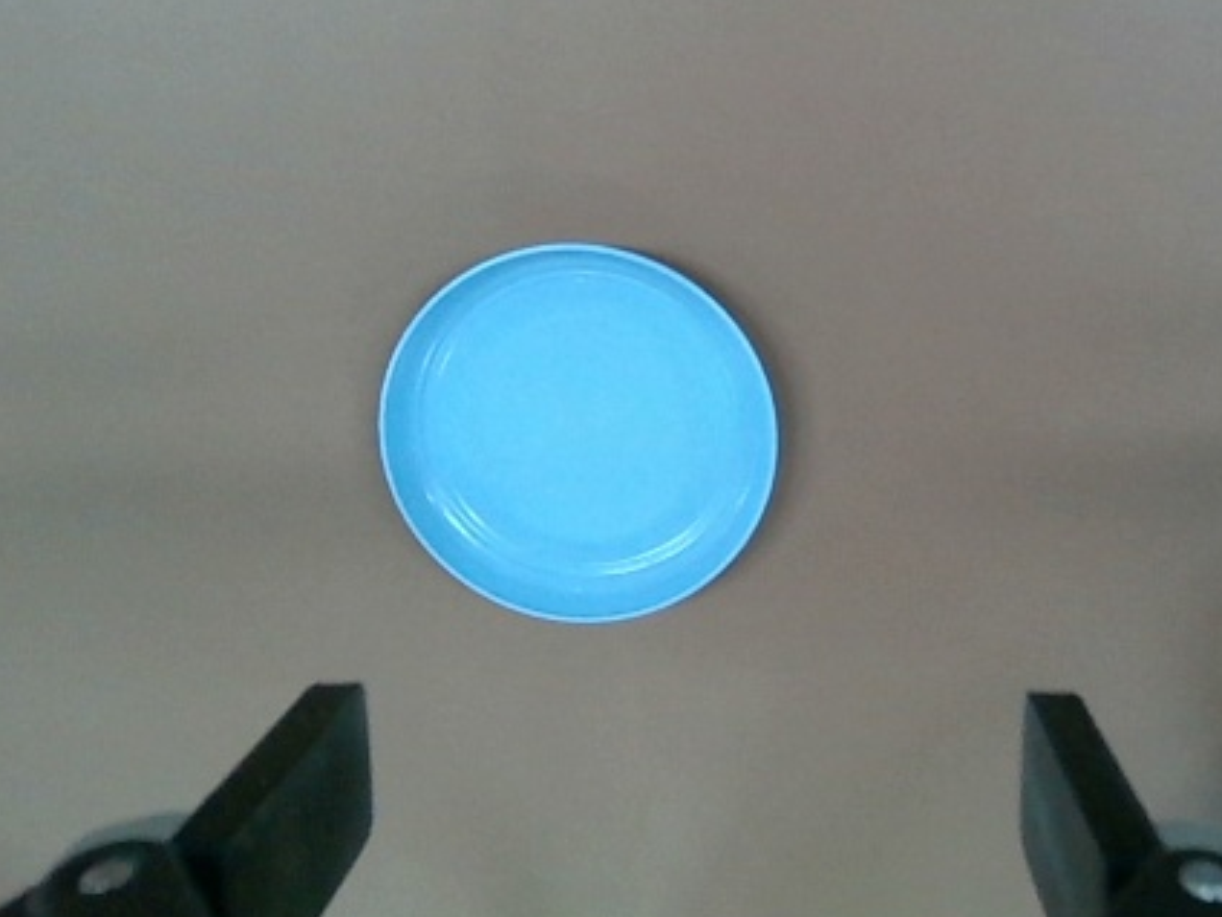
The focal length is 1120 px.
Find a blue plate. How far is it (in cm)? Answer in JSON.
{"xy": [577, 402], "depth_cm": 56.9}
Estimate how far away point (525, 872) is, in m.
0.642
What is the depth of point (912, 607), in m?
0.598
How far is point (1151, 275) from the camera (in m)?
0.554
